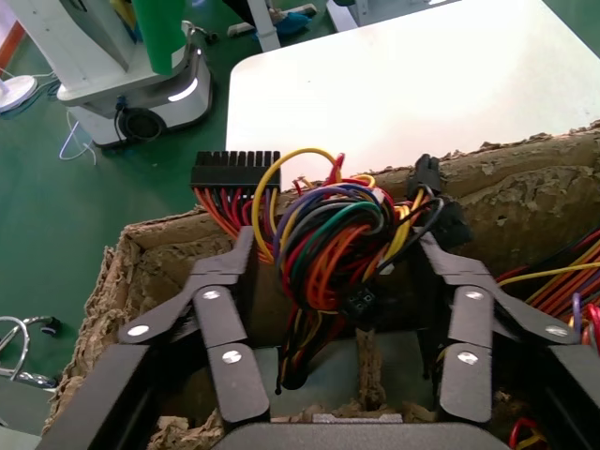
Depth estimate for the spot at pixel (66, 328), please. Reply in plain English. 57.1 inches from the camera.
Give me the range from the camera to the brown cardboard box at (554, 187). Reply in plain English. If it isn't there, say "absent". 7.2 inches.
